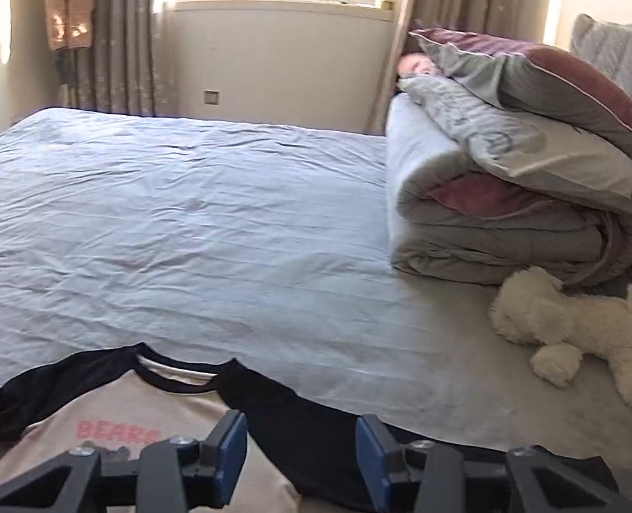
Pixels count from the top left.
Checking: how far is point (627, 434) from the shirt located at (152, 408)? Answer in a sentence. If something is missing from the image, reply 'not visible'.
Point (627, 434) and the shirt located at (152, 408) are 0.677 m apart.
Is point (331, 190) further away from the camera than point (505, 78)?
yes
